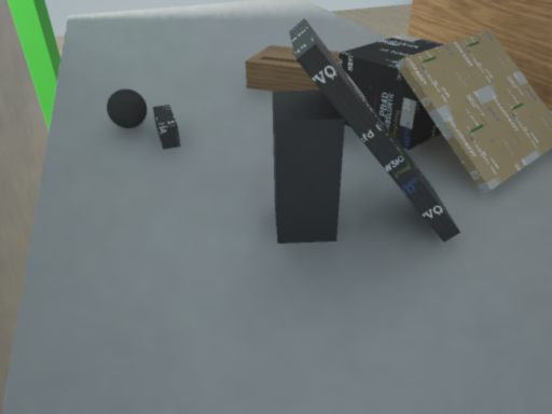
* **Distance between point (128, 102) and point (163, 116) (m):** 0.043 meters
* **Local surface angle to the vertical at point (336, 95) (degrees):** 0 deg
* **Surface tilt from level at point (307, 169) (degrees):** 90 deg
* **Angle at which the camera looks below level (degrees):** 34 deg
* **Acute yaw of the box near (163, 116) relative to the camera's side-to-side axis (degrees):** 72 deg
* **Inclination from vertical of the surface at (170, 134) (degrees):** 0 deg
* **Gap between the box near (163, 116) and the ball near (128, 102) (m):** 0.008 meters
